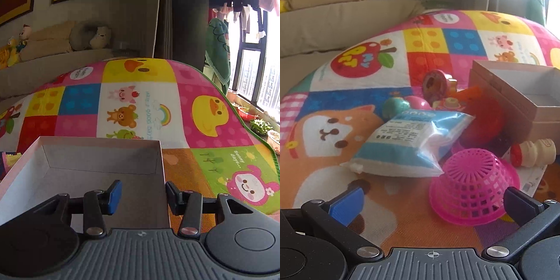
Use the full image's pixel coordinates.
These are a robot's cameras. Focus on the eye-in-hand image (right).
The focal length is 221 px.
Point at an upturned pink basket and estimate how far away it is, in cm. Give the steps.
Position in the image: (471, 188)
Endpoints: (452, 224), (493, 154)
Size in the image = sqrt((493 - 452)**2 + (224 - 154)**2) = 81 px
Real size ~ 6.6 cm
Distance from the camera = focal length * real size / size in the image = 221 * 6.6 / 81 = 18.0 cm
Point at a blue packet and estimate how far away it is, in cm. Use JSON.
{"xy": [408, 144], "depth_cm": 18.8}
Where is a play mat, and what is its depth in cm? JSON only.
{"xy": [314, 176], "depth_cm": 20.3}
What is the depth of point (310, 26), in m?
0.976
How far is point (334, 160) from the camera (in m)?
0.229
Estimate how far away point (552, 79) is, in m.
0.403
